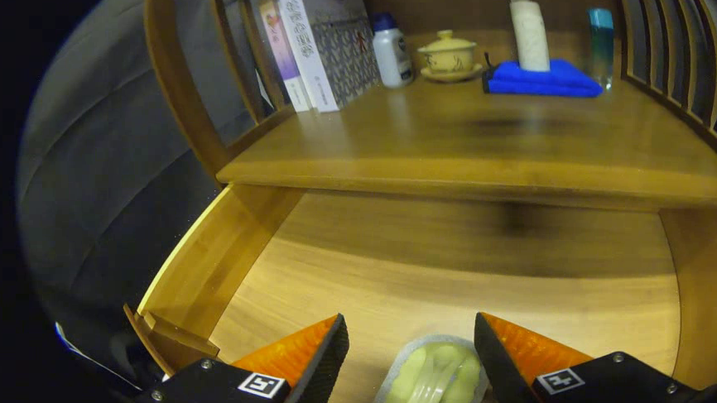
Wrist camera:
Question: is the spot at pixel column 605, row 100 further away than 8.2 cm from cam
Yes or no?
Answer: yes

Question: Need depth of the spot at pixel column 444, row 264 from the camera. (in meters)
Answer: Maybe 0.238 m.

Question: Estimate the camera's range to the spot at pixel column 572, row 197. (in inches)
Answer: Close to 5.0 in.

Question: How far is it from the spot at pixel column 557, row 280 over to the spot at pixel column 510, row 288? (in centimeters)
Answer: Close to 4.6 cm.

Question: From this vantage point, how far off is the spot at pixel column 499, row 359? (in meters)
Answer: Looks like 0.085 m.

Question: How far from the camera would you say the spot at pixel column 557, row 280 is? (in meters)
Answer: Approximately 0.180 m.

